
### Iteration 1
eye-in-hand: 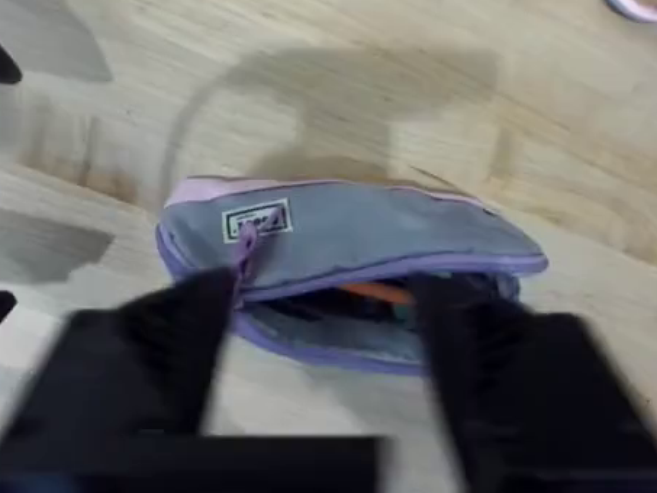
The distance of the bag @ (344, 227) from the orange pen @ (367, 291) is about 39 millimeters.
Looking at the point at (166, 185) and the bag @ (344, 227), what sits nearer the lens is the bag @ (344, 227).
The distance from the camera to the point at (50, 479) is 94 millimeters.

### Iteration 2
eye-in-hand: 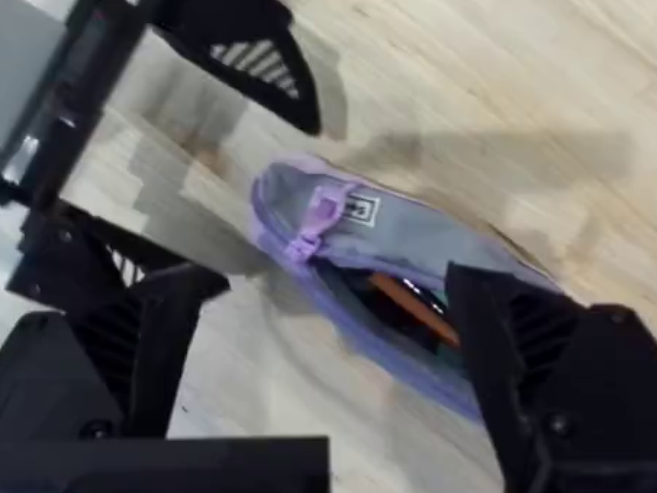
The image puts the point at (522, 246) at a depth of 351 millimeters.
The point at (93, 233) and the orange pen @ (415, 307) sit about 187 millimeters from each other.
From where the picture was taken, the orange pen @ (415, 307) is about 327 millimeters away.

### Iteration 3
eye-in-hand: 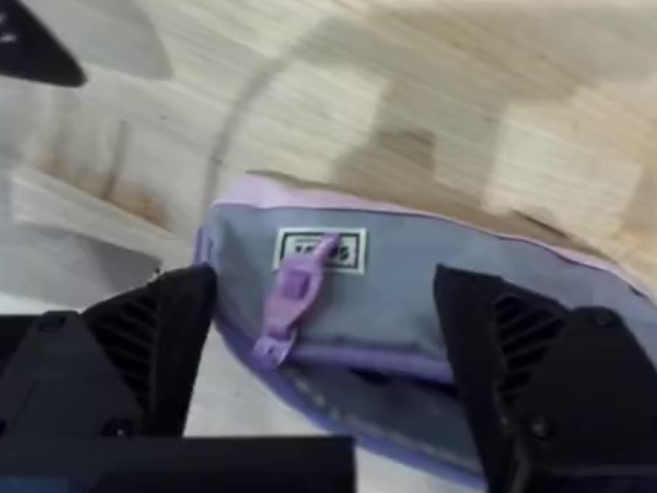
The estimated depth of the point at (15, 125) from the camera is 280 millimeters.

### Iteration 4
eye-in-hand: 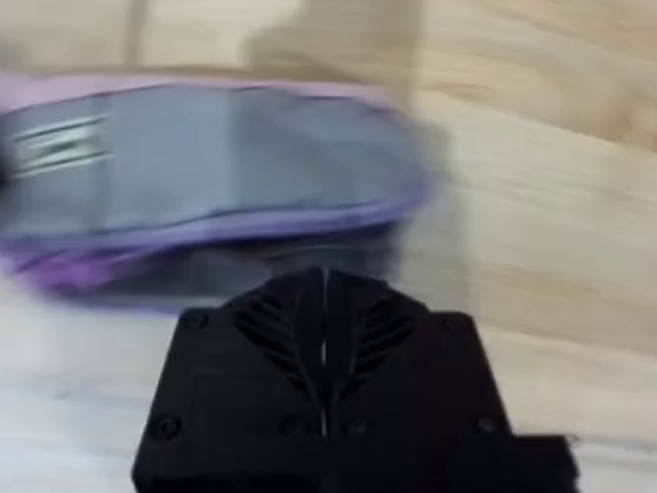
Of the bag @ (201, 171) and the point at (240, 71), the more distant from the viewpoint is the point at (240, 71).
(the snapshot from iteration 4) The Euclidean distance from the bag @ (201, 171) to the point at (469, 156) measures 158 millimeters.
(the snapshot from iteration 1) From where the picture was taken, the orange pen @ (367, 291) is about 294 millimeters away.

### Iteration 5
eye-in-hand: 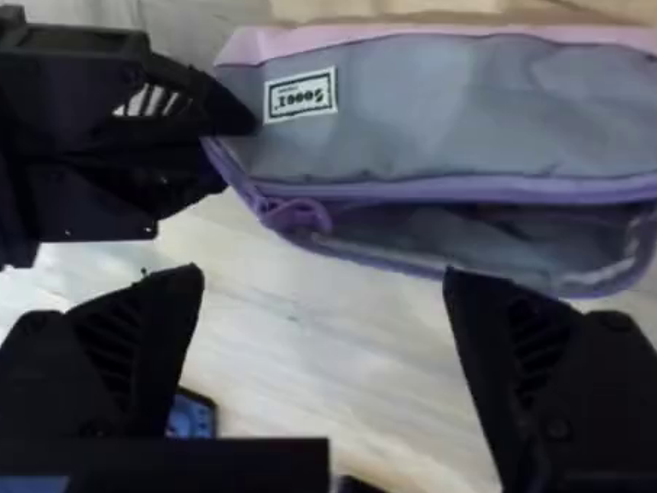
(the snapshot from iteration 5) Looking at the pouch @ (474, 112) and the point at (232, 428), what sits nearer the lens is the pouch @ (474, 112).
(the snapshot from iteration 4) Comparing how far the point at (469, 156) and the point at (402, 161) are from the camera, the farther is the point at (469, 156).
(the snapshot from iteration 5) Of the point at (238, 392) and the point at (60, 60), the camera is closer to the point at (60, 60).
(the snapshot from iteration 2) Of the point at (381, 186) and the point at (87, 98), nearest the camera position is the point at (87, 98).
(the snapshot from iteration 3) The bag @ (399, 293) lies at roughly 212 millimeters from the camera.
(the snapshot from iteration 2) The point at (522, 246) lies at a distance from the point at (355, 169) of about 122 millimeters.
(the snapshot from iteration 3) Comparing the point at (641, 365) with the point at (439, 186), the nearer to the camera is the point at (641, 365).
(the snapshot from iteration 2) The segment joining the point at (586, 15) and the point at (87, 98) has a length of 295 millimeters.
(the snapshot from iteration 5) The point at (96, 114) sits 209 millimeters from the camera.
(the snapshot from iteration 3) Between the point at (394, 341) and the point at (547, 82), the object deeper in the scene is the point at (547, 82).
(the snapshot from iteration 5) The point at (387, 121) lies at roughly 220 millimeters from the camera.
